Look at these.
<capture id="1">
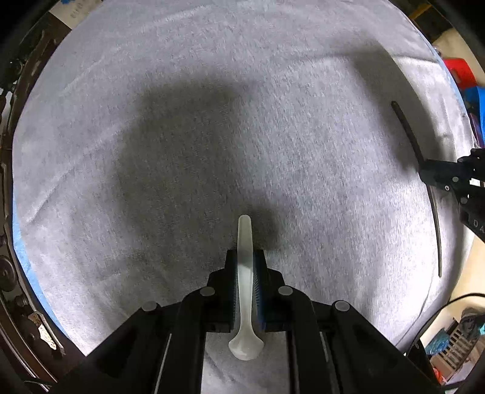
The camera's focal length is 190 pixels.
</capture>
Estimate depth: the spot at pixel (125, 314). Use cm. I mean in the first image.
about 14.0cm
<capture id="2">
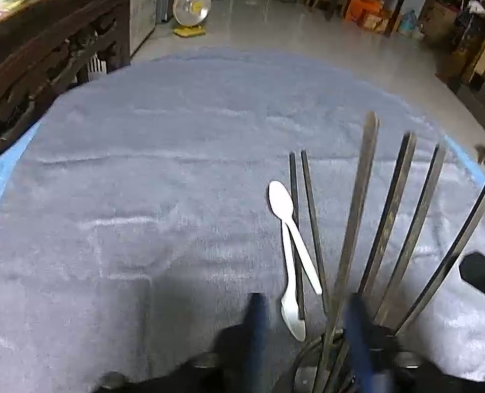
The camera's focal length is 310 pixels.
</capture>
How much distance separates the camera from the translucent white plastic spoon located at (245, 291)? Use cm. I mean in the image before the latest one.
about 12.5cm
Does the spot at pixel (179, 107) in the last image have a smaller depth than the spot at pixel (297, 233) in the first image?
no
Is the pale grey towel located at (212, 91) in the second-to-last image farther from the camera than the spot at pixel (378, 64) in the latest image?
no
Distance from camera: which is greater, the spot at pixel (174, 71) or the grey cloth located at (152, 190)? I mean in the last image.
the spot at pixel (174, 71)
